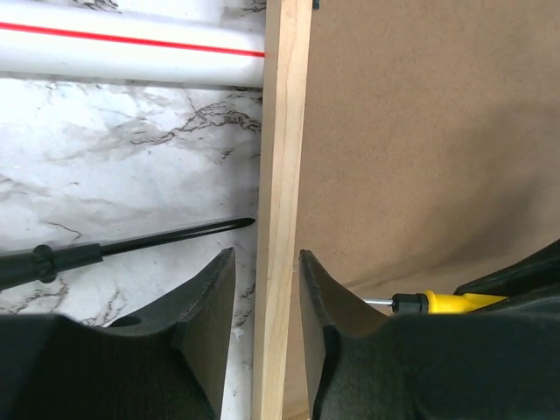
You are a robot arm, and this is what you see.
> Estimate the straight-line distance from the gripper tips to the wood strip at (289, 17).
[1] 17 centimetres [2] 6 centimetres [3] 10 centimetres
3
> Is the screwdriver at (41, 264) rightward of where the gripper currently is?
[1] Yes [2] No
2
